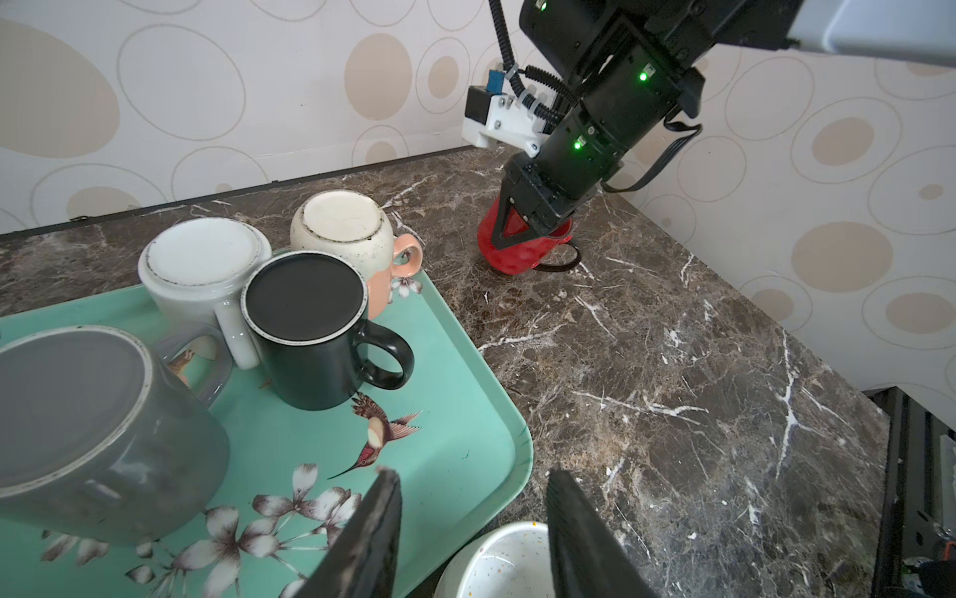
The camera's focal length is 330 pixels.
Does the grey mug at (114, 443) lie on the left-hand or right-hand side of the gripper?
left
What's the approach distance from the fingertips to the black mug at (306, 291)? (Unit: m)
0.153 metres
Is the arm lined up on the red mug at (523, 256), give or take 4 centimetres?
nope
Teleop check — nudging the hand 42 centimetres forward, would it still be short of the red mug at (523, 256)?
nope
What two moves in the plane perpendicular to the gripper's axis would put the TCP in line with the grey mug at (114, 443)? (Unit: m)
left 0.155 metres; down 0.030 metres
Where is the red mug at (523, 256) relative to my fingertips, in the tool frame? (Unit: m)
right 0.061 metres; down 0.043 metres; forward 0.301 metres
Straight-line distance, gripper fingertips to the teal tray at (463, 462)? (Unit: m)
0.209 metres
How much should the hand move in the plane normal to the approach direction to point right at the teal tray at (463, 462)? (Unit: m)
left 0.006 metres; down 0.158 metres
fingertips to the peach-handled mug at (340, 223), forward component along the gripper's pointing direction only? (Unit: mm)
221 millimetres
